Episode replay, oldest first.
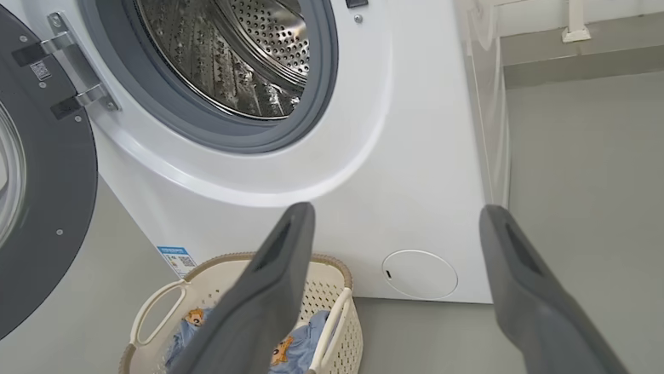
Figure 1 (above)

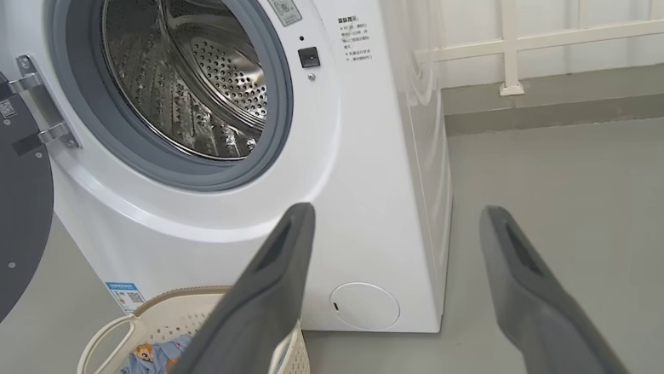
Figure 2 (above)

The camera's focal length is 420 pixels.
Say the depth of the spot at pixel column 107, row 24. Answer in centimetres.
Estimated at 62.1 cm.

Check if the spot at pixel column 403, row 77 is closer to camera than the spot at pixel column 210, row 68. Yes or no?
yes

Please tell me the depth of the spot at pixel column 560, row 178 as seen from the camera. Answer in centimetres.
Around 91.6 cm.

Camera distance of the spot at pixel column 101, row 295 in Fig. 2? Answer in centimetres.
That's 98.8 cm.

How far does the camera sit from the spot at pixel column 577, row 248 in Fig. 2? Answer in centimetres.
Around 73.0 cm.

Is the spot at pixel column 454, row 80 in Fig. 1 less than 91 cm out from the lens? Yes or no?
yes

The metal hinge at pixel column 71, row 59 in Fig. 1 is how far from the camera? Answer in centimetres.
55.1 cm, roughly.

